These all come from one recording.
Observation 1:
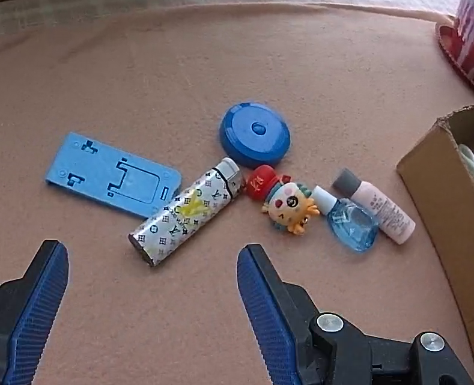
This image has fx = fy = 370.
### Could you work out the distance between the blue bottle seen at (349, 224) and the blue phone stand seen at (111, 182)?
15 cm

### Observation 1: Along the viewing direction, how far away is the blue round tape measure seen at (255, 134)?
25 cm

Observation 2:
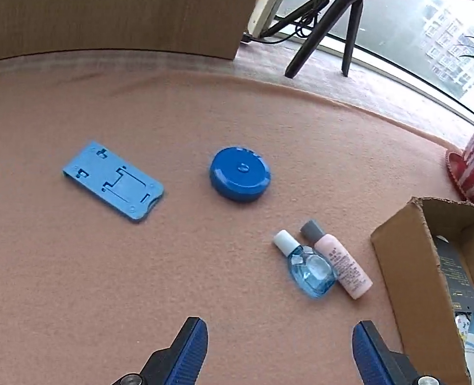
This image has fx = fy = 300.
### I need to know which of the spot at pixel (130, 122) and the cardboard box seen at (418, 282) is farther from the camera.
The spot at pixel (130, 122)

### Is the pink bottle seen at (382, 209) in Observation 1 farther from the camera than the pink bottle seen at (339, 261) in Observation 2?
Yes

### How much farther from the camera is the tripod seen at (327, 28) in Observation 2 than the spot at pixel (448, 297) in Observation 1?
9 cm

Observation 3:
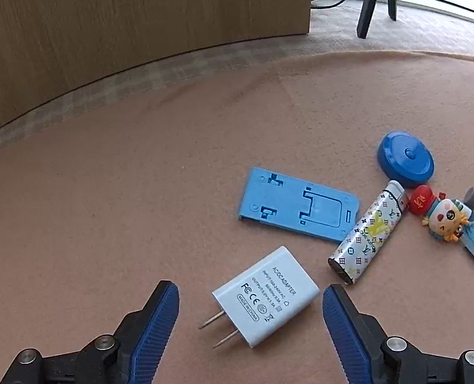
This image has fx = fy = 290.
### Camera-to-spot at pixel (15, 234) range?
17 cm

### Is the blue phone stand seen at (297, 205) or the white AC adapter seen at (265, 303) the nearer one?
The white AC adapter

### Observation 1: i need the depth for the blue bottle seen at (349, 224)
24 cm

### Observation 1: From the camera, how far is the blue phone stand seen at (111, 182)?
21 cm

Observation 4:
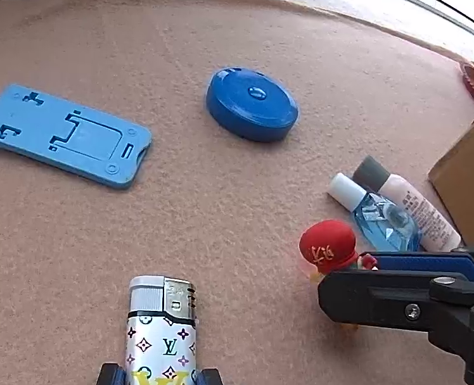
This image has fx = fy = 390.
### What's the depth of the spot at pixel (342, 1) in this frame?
44 cm

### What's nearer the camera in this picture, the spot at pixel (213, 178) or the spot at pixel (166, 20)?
The spot at pixel (213, 178)

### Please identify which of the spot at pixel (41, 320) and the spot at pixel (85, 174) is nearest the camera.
The spot at pixel (41, 320)

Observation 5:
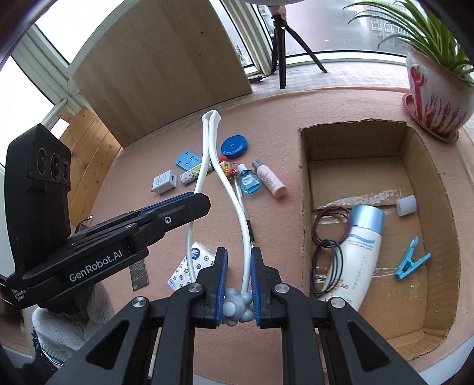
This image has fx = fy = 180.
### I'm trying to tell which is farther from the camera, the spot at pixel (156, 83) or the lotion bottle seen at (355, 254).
The spot at pixel (156, 83)

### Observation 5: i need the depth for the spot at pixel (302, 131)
20 cm

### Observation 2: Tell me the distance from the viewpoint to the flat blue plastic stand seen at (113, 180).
21 cm

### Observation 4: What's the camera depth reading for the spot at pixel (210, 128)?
20 cm

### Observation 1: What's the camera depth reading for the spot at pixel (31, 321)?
8 cm

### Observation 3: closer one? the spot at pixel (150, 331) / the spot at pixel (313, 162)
The spot at pixel (150, 331)

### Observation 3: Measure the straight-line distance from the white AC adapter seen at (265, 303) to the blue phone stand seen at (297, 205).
7 cm

